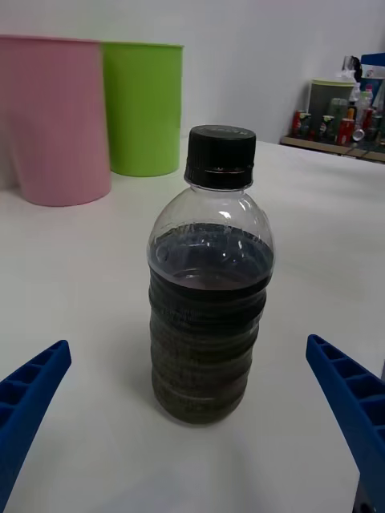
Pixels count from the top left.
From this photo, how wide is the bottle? 6.3 centimetres.
